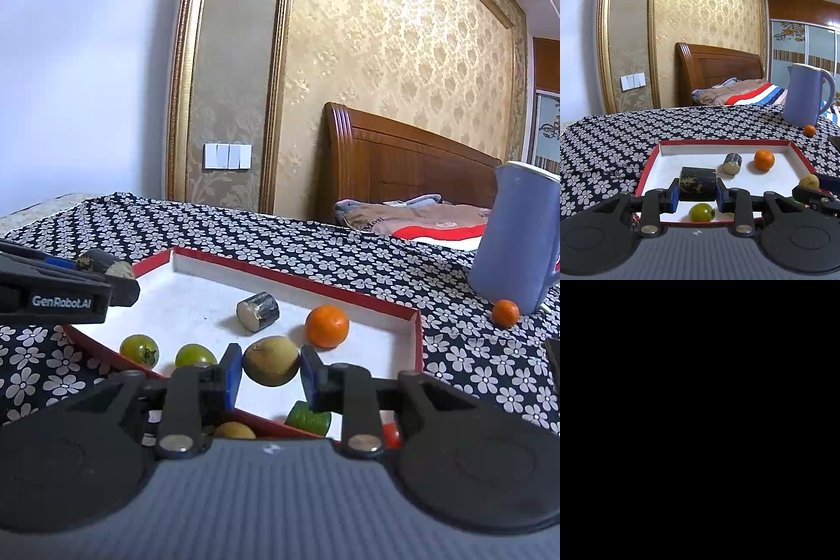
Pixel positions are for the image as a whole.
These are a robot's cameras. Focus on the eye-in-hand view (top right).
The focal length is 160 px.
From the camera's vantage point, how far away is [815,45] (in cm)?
229.3

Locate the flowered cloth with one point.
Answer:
(612, 150)

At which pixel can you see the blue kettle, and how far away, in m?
[804, 97], 0.484 m

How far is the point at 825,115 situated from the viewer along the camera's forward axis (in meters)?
1.007

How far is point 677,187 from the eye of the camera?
0.129 meters

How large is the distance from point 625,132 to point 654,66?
2.341ft

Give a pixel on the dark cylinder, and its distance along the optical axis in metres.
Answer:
(698, 186), 0.132 metres

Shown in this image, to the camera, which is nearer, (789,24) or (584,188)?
(584,188)

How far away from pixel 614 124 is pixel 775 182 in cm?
53.9

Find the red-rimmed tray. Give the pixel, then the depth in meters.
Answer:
(783, 169), 0.315 meters

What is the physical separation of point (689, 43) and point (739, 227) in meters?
1.483

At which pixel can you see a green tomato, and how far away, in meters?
(701, 212), 0.199 meters

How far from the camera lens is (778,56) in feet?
9.683

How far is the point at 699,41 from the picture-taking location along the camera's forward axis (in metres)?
1.323

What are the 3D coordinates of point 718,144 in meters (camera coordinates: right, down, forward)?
(0.041, 0.010, 0.355)

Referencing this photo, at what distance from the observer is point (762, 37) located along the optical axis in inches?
90.74

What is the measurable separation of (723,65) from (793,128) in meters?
1.296

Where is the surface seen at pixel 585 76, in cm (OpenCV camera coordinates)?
(-68.5, -38.9, 73.9)

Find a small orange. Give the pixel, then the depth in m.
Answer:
(809,130), 0.447 m

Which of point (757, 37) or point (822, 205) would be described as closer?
point (822, 205)

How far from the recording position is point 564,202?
21.7cm

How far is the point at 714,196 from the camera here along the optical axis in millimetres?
131
